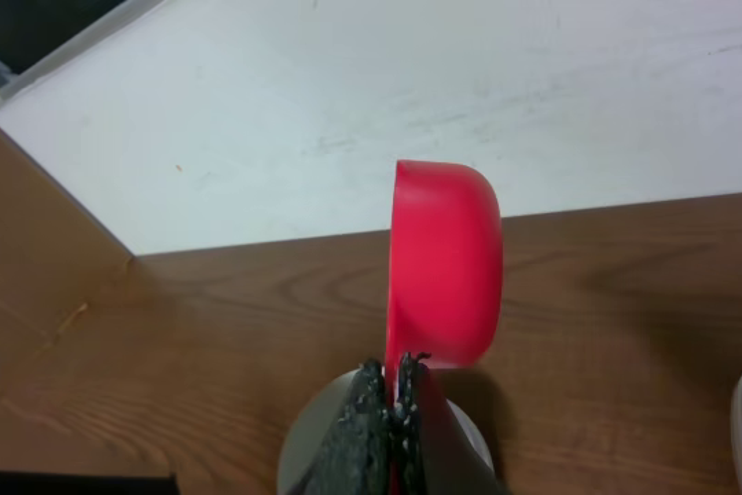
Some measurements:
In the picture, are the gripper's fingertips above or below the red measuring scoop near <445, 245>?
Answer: Below
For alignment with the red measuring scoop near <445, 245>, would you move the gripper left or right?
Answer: Right
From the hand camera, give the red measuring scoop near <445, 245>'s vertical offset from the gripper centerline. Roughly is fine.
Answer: 3 centimeters up
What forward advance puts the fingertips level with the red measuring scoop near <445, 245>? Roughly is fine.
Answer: 2 centimeters
